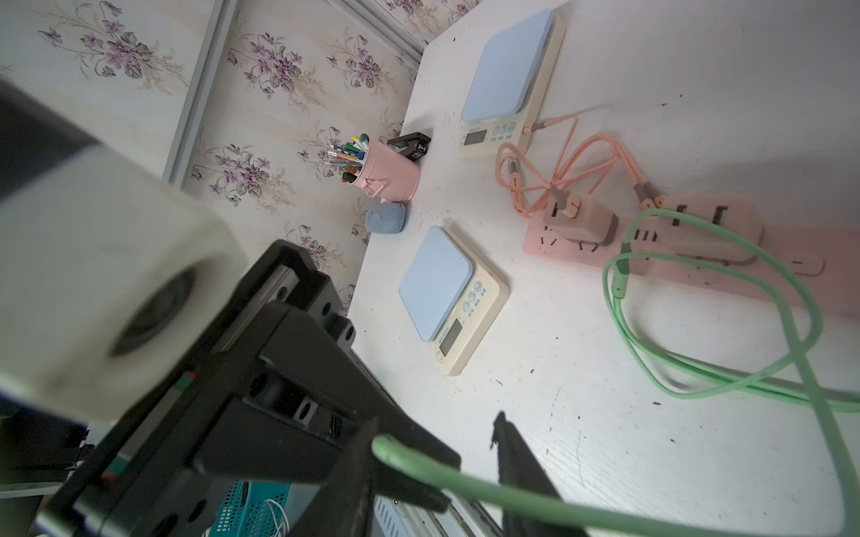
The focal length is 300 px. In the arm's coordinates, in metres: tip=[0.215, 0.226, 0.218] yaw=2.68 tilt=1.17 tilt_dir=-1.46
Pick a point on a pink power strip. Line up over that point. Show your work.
Pink power strip: at (541, 244)
Where the gripper would land: (669, 427)
Gap right in the picture ≈ -0.061 m
Gap up in the picture ≈ 0.155 m
Picture right, in the arm's axes = (cos(yaw), sin(yaw)) = (cos(2.68), sin(2.68)) = (-0.895, 0.445)
Picture up, in the arm's axes = (-sin(yaw), cos(yaw)) = (-0.445, -0.895)
Move = gap right * picture right + gap up * picture up = -0.061 * (-0.895, 0.445) + 0.155 * (-0.445, -0.895) = (-0.014, -0.166) m
Goal = tip + move = (0.215, 0.226) + (-0.014, -0.166) = (0.201, 0.060) m
Distance to move = sqrt((-0.014)^2 + (-0.166)^2) = 0.167 m
Lined up already (within 0.02 m)? 0.167 >= 0.02, so no
